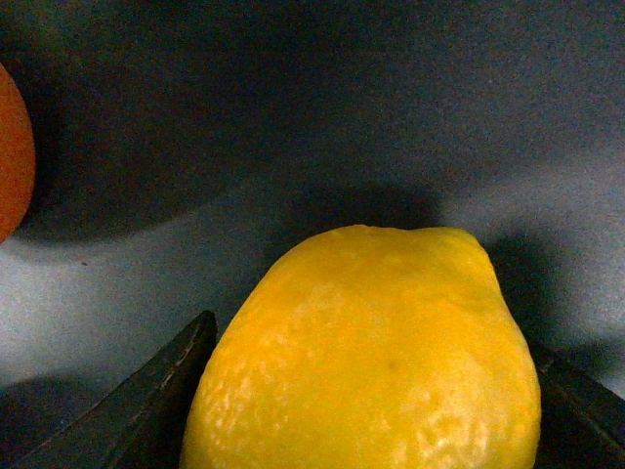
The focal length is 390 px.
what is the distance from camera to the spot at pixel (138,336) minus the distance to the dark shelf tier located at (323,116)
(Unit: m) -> around 0.028 meters
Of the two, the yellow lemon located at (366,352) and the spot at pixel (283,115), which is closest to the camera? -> the yellow lemon located at (366,352)
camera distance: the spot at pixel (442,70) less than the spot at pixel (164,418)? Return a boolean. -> false
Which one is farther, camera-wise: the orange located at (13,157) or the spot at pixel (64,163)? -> the spot at pixel (64,163)
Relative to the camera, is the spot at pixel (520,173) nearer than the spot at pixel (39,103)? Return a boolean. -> true
